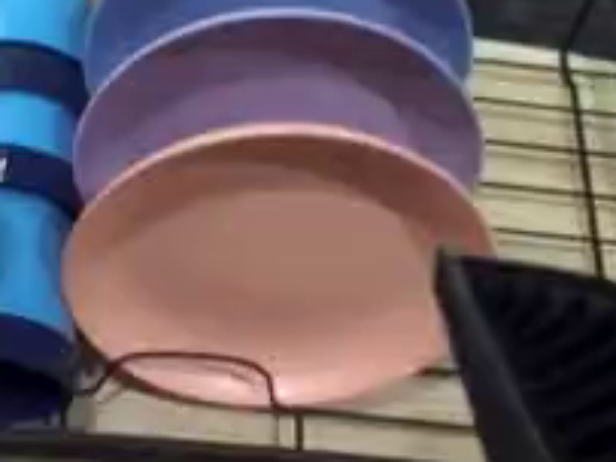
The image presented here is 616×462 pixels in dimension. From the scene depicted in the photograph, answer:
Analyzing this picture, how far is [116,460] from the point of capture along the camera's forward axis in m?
0.509

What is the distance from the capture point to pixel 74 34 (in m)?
0.516

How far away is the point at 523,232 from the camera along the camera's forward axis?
0.631m

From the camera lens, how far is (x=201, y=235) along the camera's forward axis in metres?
0.463

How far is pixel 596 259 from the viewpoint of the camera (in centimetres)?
63.0

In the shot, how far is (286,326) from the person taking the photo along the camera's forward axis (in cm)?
50.7

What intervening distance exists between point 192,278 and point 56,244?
0.061m

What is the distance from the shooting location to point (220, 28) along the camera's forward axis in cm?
43.2

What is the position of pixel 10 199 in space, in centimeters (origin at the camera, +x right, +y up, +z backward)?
(-12.8, 1.4, -46.7)

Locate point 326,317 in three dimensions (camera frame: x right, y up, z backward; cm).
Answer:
(0.7, -3.9, -50.5)

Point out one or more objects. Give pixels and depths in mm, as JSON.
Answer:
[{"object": "dish rack", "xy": [614, 226], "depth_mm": 645}, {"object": "bottle", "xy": [1, 147], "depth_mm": 470}]

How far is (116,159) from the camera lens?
18.47 inches

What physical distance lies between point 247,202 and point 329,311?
7.9 cm

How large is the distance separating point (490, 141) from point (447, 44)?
0.522 feet
